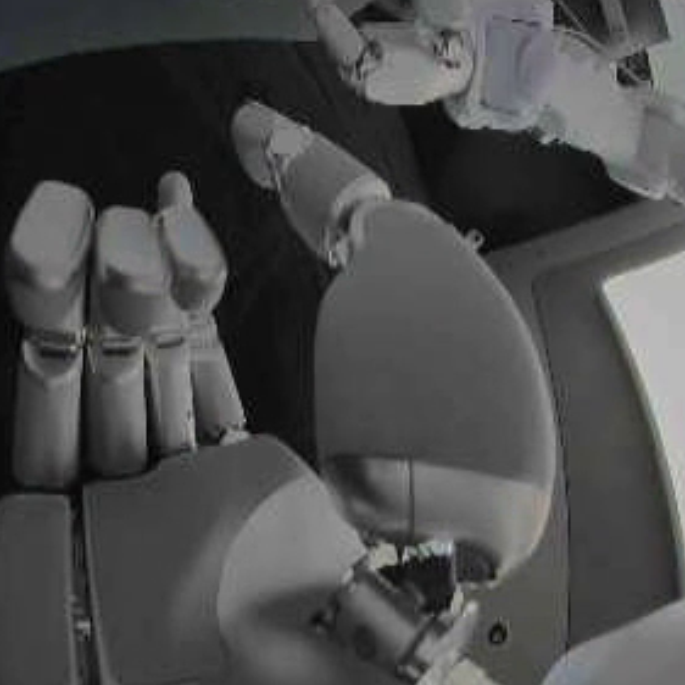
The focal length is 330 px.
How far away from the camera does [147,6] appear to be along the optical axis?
0.647ft

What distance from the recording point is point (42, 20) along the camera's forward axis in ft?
0.388

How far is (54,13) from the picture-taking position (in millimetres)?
122

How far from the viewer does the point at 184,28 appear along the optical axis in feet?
0.914

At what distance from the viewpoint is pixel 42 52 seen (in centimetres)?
14.5
